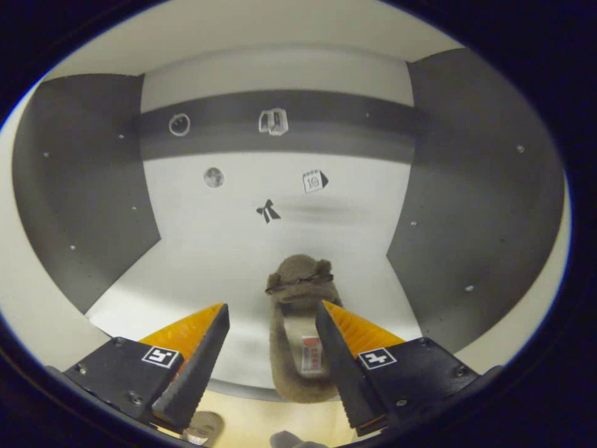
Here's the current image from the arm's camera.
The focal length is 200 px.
> Can you tell me which is farther away, the spot at pixel [251, 354] or the spot at pixel [411, 247]?
The spot at pixel [411, 247].
> distance from camera to the spot at pixel [285, 282]?
20.4 centimeters.
> In this picture, how far from the camera is the spot at pixel [240, 275]?
30.9 centimeters.
> depth of the spot at pixel [161, 234]
37.4 centimeters.
> Distance of the spot at pixel [259, 246] from the lens?
38.4 centimeters.
> How far does the camera sit from the spot at pixel [372, 164]?
30.3 centimeters.
> So how far is the spot at pixel [161, 234] from the spot at pixel [240, 275]?
23.4 centimeters.
